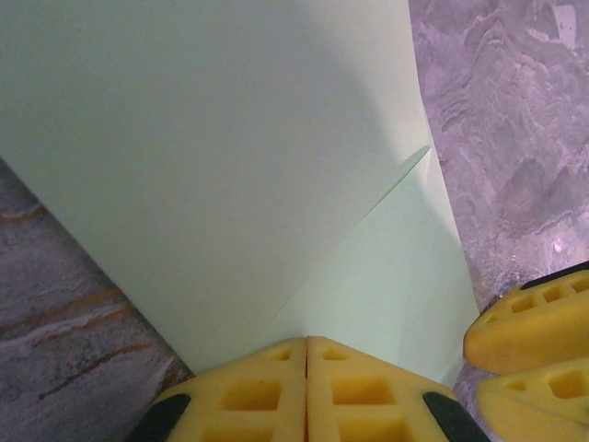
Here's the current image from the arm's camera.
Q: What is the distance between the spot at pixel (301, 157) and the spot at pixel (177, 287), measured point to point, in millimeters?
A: 40 millimeters
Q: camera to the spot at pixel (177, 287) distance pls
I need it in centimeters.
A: Somewhere near 7 centimeters.
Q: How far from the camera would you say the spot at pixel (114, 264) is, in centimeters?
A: Looks like 6 centimeters.
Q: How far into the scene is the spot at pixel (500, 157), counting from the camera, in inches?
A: Around 6 inches.
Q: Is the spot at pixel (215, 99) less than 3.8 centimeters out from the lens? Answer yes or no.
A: no
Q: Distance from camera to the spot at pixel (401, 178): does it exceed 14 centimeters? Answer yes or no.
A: no
